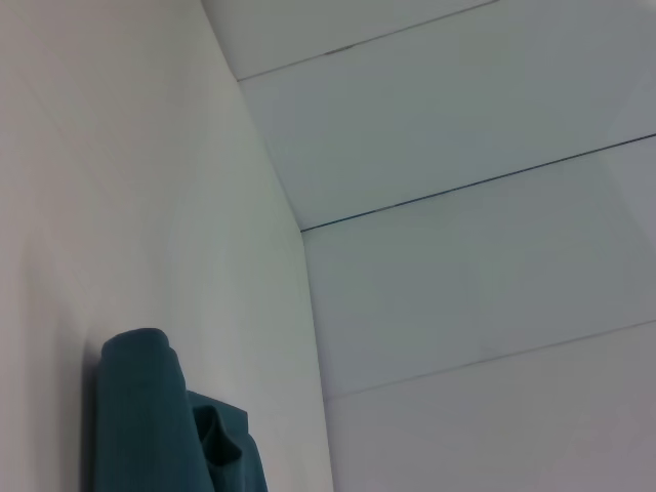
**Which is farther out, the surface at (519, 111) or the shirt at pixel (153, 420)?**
the surface at (519, 111)

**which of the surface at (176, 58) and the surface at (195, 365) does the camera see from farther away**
the surface at (176, 58)

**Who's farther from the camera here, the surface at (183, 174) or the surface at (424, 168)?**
the surface at (424, 168)

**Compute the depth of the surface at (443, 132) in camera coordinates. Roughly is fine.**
1121 mm

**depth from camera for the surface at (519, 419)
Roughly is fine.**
953 mm

